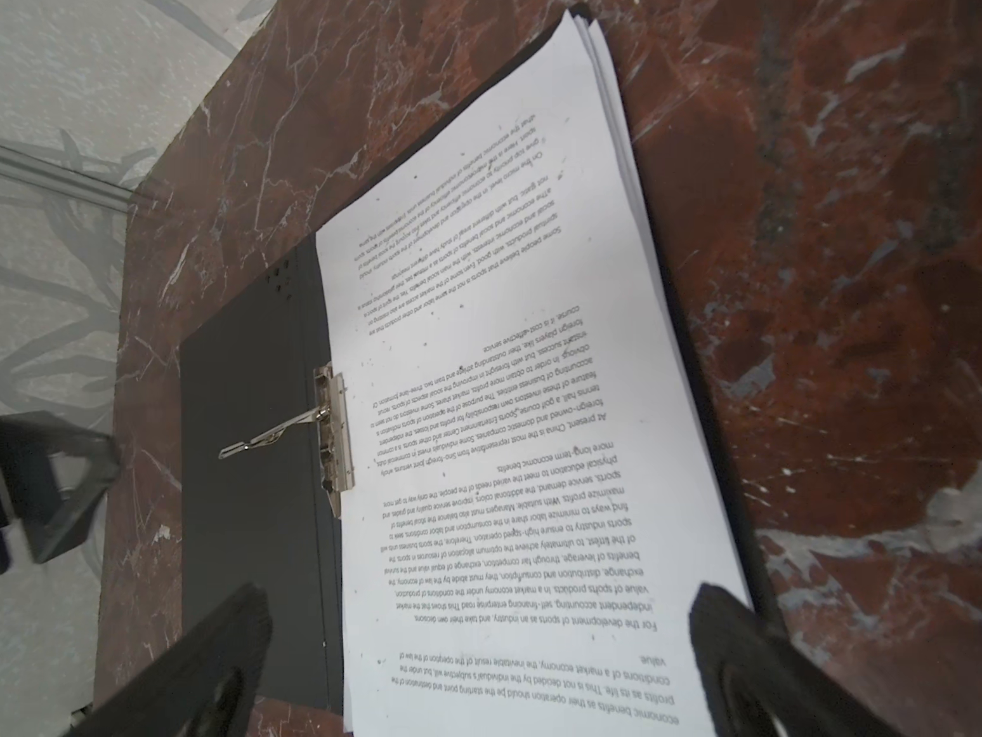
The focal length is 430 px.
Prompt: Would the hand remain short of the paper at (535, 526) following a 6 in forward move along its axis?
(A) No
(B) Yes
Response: A

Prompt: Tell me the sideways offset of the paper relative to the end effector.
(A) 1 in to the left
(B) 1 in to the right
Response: B

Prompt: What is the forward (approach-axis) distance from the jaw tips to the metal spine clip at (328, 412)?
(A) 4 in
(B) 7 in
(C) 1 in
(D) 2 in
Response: B

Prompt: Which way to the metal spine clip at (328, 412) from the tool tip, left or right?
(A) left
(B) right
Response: A

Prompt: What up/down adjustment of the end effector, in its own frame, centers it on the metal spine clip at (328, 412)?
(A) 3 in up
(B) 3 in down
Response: B

